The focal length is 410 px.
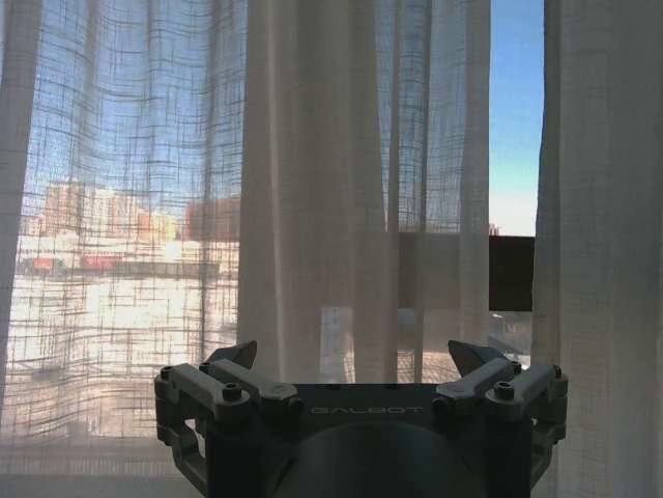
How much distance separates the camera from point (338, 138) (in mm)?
3743

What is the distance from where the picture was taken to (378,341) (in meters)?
3.773

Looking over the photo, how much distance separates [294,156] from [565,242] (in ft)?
8.409

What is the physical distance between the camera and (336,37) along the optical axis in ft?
12.128

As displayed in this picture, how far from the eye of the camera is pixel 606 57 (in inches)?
149.24

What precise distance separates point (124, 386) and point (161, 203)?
1.676 m

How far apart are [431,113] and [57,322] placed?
3869 millimetres

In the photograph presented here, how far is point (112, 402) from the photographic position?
12.021ft

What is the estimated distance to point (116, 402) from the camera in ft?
12.022

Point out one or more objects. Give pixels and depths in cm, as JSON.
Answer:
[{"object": "thick pleat", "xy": [316, 186], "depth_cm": 374.8}]

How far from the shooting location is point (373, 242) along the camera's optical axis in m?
3.766

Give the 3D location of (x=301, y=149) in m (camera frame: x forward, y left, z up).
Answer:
(3.731, 0.283, 0.958)

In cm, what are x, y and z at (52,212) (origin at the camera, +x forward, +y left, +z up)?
(360.6, 249.7, 38.1)

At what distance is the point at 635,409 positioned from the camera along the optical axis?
12.171 ft

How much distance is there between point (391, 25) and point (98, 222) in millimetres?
3185
